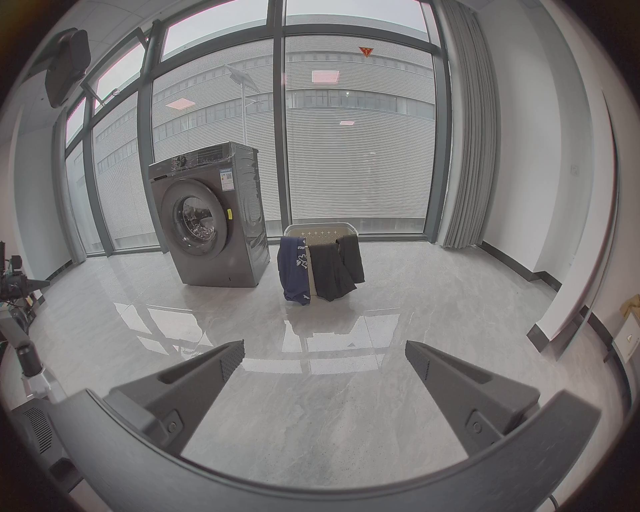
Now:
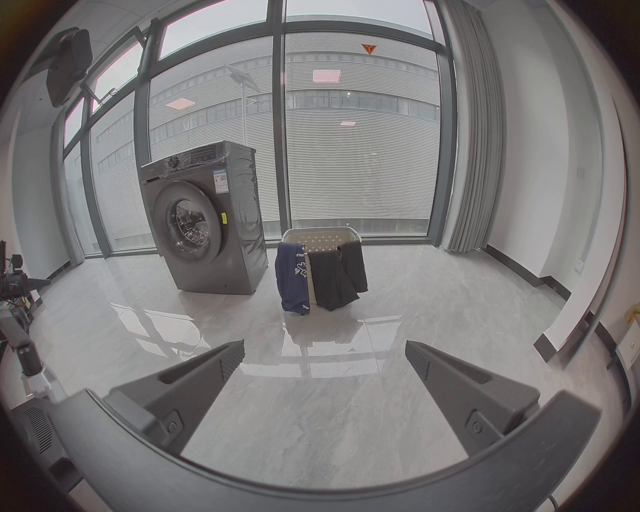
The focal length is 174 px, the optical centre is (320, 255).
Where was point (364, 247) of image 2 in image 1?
[362, 243]
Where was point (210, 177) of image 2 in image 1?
[217, 175]
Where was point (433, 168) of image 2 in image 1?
[428, 166]
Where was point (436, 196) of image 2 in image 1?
[432, 194]
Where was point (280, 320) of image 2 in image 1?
[282, 311]
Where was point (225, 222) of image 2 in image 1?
[231, 218]
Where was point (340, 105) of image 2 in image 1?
[339, 105]
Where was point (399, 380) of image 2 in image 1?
[394, 364]
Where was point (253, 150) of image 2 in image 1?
[255, 150]
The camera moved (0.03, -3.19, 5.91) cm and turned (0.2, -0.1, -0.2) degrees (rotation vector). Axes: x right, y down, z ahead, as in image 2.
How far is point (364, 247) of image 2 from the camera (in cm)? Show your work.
Same point in image 1: (362, 243)
Lens distortion: small
Without the rotation = (362, 243) rotated by (-0.2, 0.1, 0.2) degrees = (362, 244)
Shift in y = 244 - 247 = -3 px, too small to triangulate
Estimated depth ≈ 158.7 cm
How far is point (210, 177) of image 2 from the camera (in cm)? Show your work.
Same point in image 1: (217, 175)
Lens distortion: too large to triangulate
Estimated depth ≈ 67.5 cm
